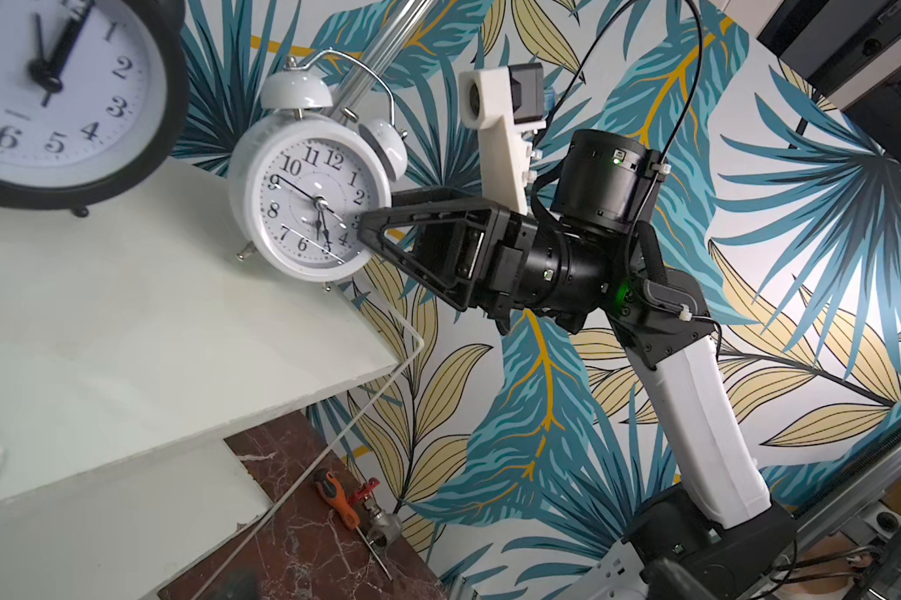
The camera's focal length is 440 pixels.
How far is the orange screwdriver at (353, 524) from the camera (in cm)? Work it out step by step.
True size ≈ 19.3 cm
Endpoints: (318, 472), (390, 580)
Size in pixels = √((390 - 318)² + (580 - 472)²) = 130 px
Distance = focal length × true size / size in pixels = 440 × 19.3 / 130 = 65.3 cm
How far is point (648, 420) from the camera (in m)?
0.731
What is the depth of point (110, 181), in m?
0.178
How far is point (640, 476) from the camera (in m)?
0.741
